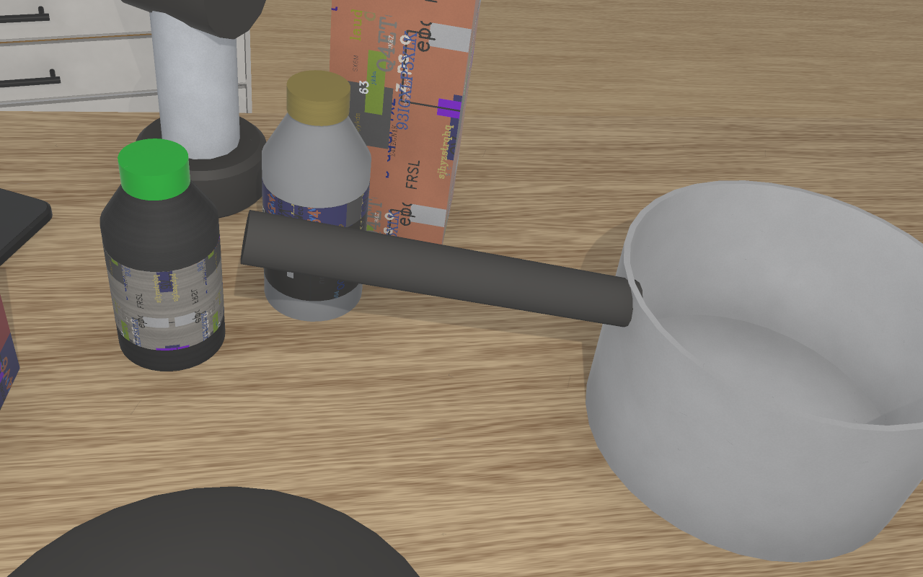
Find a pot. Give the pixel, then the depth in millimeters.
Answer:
(743,311), 540 millimeters

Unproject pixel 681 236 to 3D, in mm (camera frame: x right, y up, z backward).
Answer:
(118, 28, -498)

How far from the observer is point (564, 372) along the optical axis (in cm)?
50.0

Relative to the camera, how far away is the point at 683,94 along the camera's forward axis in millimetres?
2259

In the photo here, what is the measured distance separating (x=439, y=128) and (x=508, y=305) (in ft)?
0.468

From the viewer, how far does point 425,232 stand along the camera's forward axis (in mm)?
548

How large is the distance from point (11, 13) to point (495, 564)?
1323 mm

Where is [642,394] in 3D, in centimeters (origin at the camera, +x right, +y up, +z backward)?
(8.0, -4.7, -41.3)

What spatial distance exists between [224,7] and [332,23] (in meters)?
0.059

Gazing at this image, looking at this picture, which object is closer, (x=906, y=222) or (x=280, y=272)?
(x=280, y=272)

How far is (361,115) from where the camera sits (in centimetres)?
50.2

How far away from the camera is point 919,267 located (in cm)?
46.5

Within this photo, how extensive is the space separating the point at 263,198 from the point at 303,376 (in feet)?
0.303

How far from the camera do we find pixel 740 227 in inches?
19.85

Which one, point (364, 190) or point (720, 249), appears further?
point (720, 249)

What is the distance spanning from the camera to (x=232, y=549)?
0.384 metres

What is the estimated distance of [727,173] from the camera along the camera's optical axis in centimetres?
67.4

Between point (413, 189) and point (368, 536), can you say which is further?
point (413, 189)
